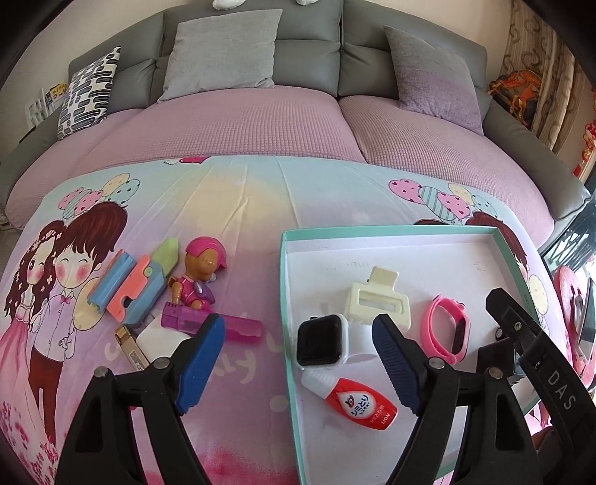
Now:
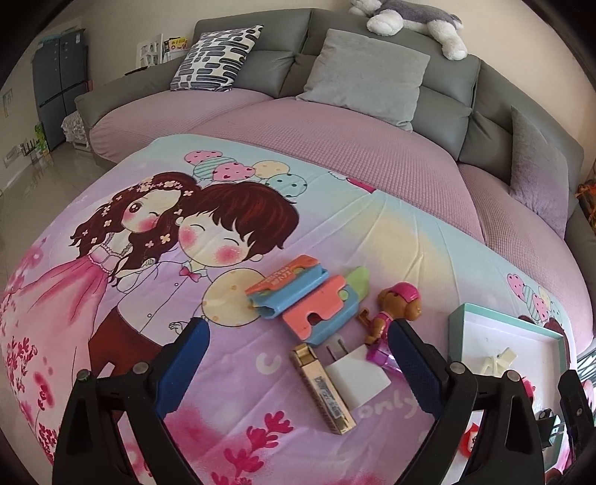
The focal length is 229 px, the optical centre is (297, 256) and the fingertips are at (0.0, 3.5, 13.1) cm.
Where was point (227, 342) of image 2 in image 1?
[87, 342]
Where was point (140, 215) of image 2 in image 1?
[35, 269]
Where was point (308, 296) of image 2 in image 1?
[122, 283]
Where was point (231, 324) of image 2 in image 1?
[88, 327]
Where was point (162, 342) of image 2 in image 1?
[58, 358]
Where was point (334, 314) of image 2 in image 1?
[140, 292]
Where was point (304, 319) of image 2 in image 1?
[119, 304]
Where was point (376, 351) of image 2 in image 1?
[165, 315]
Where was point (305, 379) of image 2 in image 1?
[130, 357]
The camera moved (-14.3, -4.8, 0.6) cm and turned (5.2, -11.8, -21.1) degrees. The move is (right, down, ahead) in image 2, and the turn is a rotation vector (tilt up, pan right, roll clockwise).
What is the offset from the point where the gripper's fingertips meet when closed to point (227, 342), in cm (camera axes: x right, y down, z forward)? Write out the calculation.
Same point in image 1: (87, 342)
Lens distortion: too large to triangulate
Depth by eye ≈ 18.1 cm
Right of the camera ≈ -5.9 cm
Down from the camera ≈ 7.3 cm
Offset = (right, down, depth) - fingertips = (-5.9, 7.3, 18.1) - (0.0, 3.5, 13.1) = (-5.9, 3.8, 5.0) cm
Between the fingers? no
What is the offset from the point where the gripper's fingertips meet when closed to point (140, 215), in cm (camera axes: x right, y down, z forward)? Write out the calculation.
Same point in image 1: (35, 269)
Lens distortion: too large to triangulate
Depth by eye ≈ 24.8 cm
Right of the camera ≈ -20.8 cm
Down from the camera ≈ -5.5 cm
Offset = (right, down, depth) - fingertips = (-20.8, -5.5, 24.8) - (0.0, 3.5, 13.1) = (-20.8, -9.0, 11.7) cm
Between the fingers? no
